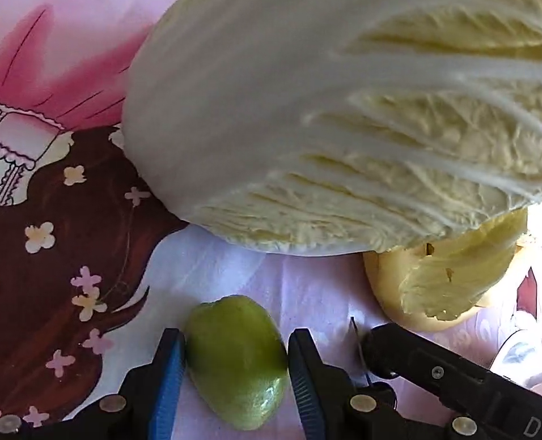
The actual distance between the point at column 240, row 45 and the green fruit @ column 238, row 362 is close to 4.0 inches.
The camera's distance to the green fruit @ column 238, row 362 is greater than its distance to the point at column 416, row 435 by 1.8 inches.
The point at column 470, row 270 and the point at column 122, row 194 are 5.4 inches apart.
